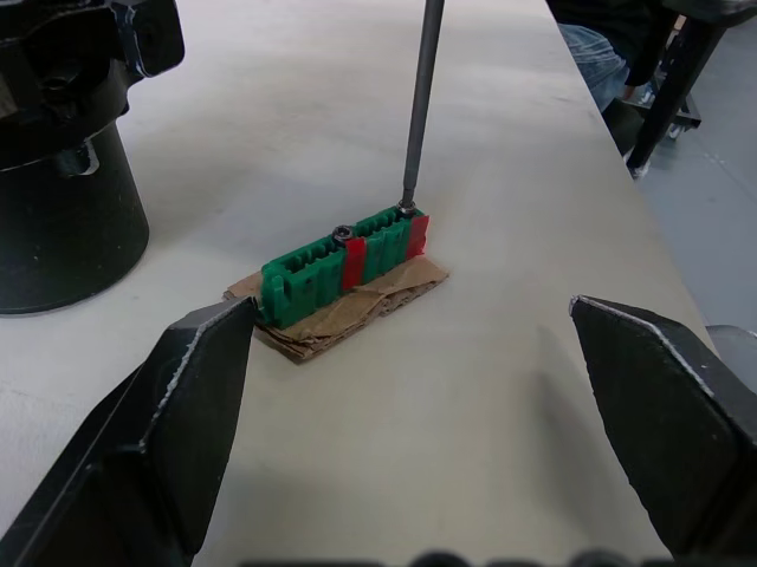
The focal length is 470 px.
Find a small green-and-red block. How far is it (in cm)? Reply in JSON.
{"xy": [311, 277], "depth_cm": 10.1}
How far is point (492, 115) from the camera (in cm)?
20.1
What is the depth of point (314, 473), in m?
0.086
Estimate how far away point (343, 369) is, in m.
0.104
